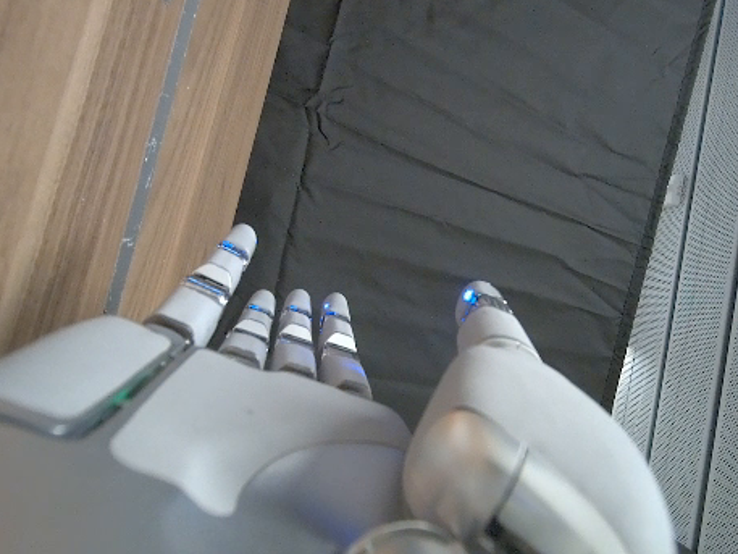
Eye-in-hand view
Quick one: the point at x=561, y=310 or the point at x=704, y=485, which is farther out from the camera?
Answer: The point at x=704, y=485
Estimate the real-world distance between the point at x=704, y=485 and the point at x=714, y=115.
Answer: 121 centimetres
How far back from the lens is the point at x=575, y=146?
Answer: 75 centimetres
